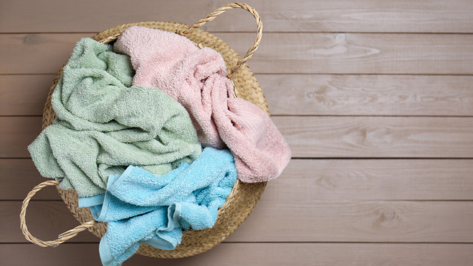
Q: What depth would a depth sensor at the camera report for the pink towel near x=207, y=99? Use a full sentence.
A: Relative to the camera, the pink towel near x=207, y=99 sits at a depth of 41.8 inches.
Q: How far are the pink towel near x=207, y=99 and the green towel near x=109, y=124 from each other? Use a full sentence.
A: A straight line from the pink towel near x=207, y=99 to the green towel near x=109, y=124 would be 6.9 inches long.
